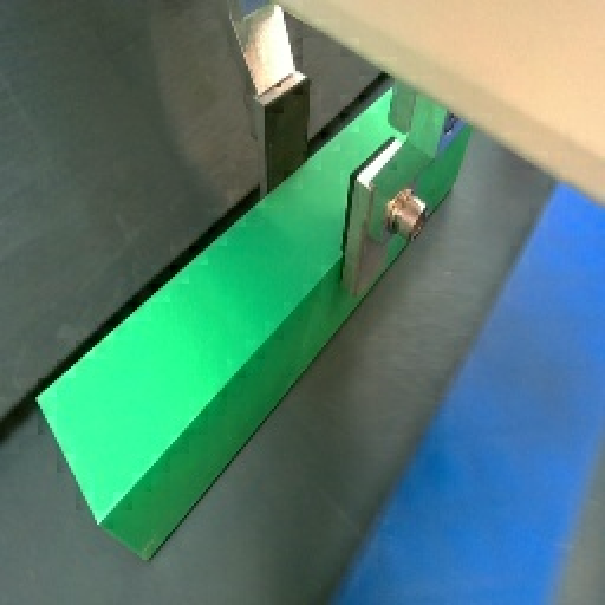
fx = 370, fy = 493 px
- depth check: the surface at (381, 206) vs the surface at (440, 303), which is farther
Use a full sentence.
- Of the two, the surface at (381, 206) and the surface at (440, 303), the farther is the surface at (440, 303).
- Not the pixel distance, the real one: how far is the surface at (381, 206) from the bar seen at (213, 355) in mm? Use a full sentence.
- The bar seen at (213, 355) lies at a distance from the surface at (381, 206) of about 60 mm.
- i need the depth for the bar seen at (213, 355)
Answer in mm. Use a full sentence.
- The depth at the bar seen at (213, 355) is 110 mm.
- I want to know how far the surface at (462, 152) is from the camera. Answer in mm. Use a full sentence.
- The surface at (462, 152) is at a depth of 186 mm.
- What distance separates the surface at (440, 303) from the surface at (109, 360) in mm? Use a full sentence.
- The distance of the surface at (440, 303) from the surface at (109, 360) is about 136 mm.
- Is it the surface at (594, 242) or the surface at (450, 405) that's closer to the camera? Use a full sentence.
- Of the surface at (594, 242) and the surface at (450, 405), the camera is closer to the surface at (450, 405).
- Now find how far the surface at (594, 242) is from the surface at (384, 171). Answer in mm. Use a full sentence.
- The distance from the surface at (384, 171) to the surface at (594, 242) is 88 mm.
